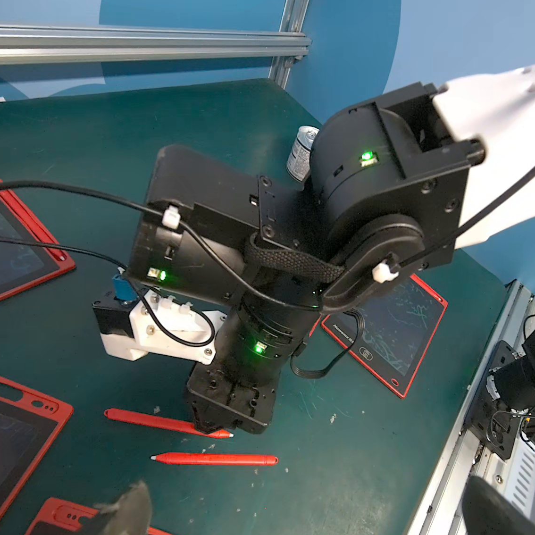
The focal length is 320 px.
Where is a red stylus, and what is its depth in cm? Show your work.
Pixel: (115, 414)
Edges: (104, 412), (232, 436)
Apparent size = √((232 - 104)² + (436 - 412)²) = 130 px
Physical size ≈ 11.5 cm
Distance from the camera = focal length × physical size / apparent size = 320 × 11.5 / 130 = 28.3 cm
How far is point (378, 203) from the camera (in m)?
0.150
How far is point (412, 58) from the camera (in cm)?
59.9
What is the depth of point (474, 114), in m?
0.159
